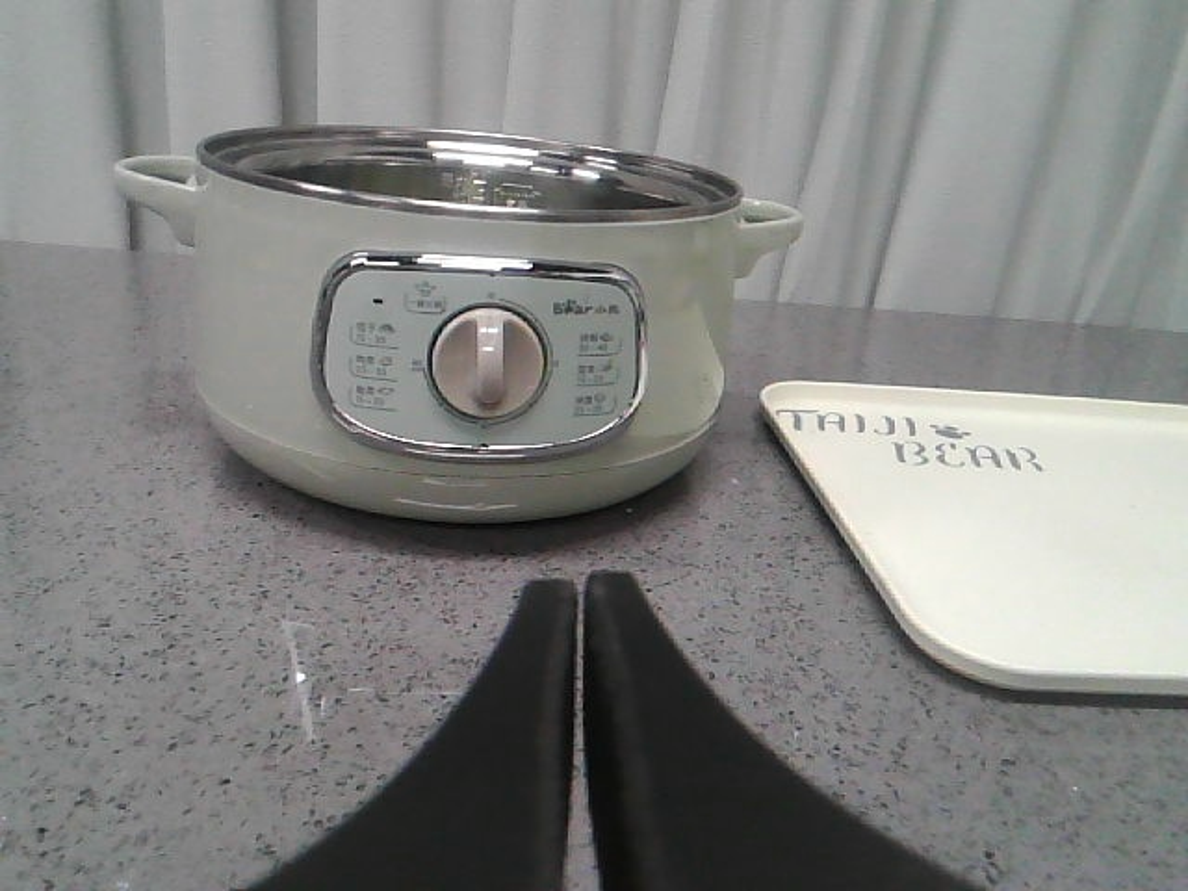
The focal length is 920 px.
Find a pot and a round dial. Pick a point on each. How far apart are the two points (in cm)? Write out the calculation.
Pot: at (459, 325), depth ≈ 30.7 cm
Round dial: at (489, 353), depth ≈ 30.4 cm
Offset across the image ≈ 1.4 cm
Depth offset = 30.7 - 30.4 = 0.3 cm
Total distance = sqrt(offset across the image^2 + depth offset^2) = sqrt(1.4^2 + 0.3^2) = 1.4 cm
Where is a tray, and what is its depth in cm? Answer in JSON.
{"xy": [1016, 524], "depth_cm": 41.3}
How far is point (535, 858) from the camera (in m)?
0.061
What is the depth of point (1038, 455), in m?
0.491
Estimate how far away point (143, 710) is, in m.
0.267
